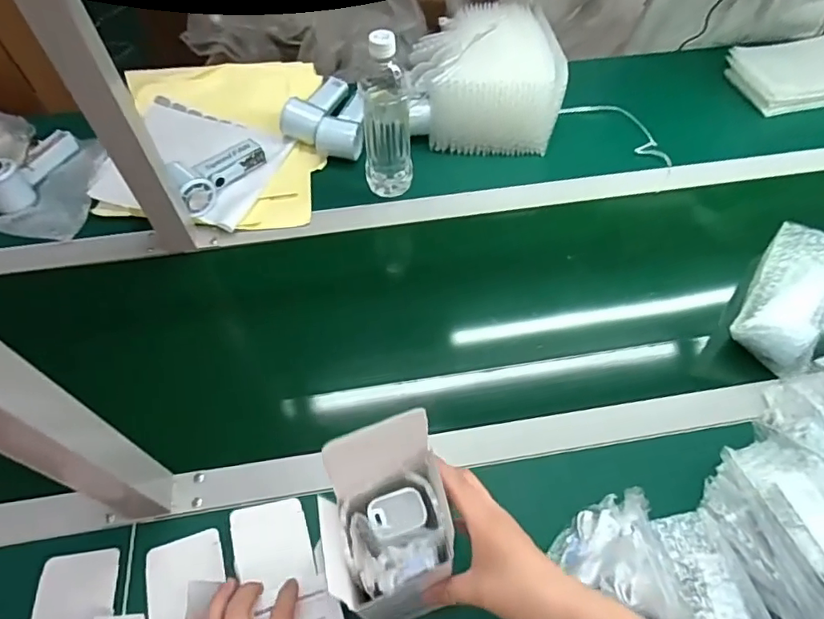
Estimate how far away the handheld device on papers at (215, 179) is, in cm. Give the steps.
Edge pixels: (179, 191), (262, 148)
Real size ≈ 13.2 cm
Size in the image = √((262 − 179)² + (191 − 148)²) = 93 px
Focal length ≈ 530 px
Depth = focal length × real size ÷ size in the image = 530 × 13.2 ÷ 93 = 75.2 cm
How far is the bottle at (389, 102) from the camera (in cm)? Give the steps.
Edge pixels: (380, 28), (392, 198)
Real size ≈ 22.2 cm
Size in the image = √((392 − 380)² + (198 − 28)²) = 170 px
Depth = focal length × real size ÷ size in the image = 530 × 22.2 ÷ 170 = 69.2 cm
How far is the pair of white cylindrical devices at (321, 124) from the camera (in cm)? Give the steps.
Edge pixels: (334, 76), (334, 157)
Real size ≈ 12.5 cm
Size in the image = 157 − 76 = 81 px
Depth = focal length × real size ÷ size in the image = 530 × 12.5 ÷ 81 = 81.8 cm
